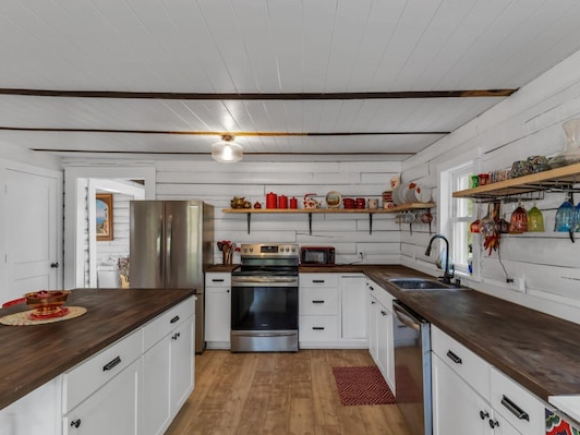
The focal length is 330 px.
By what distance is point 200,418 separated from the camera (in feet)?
8.07

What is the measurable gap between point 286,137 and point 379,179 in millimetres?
1681

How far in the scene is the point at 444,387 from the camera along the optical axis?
1.69 meters

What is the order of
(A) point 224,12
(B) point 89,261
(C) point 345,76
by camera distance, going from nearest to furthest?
(A) point 224,12 < (C) point 345,76 < (B) point 89,261

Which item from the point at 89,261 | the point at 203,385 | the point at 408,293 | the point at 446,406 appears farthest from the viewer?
the point at 89,261

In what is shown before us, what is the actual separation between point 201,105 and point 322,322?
8.57 feet

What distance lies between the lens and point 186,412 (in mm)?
2536

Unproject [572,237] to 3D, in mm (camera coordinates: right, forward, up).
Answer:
(1391, 1576, -97)

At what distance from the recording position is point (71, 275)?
433cm

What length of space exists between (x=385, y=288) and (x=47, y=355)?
2253 millimetres

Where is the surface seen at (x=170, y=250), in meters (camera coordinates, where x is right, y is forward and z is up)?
(-1.35, 3.82, -0.37)

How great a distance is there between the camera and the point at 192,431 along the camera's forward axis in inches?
90.7

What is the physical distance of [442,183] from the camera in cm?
313

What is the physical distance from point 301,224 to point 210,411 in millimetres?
2433

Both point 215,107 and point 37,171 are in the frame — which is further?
point 37,171

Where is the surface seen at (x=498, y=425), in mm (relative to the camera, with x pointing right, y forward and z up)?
(780, 1196, -777)

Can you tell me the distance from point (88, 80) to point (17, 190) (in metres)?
2.46

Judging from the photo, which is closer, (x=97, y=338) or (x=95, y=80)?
(x=97, y=338)

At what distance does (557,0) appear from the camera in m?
1.26

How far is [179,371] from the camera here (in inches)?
92.9

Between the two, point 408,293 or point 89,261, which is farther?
point 89,261

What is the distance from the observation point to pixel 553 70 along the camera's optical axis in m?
1.76

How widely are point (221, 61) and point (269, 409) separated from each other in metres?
2.46
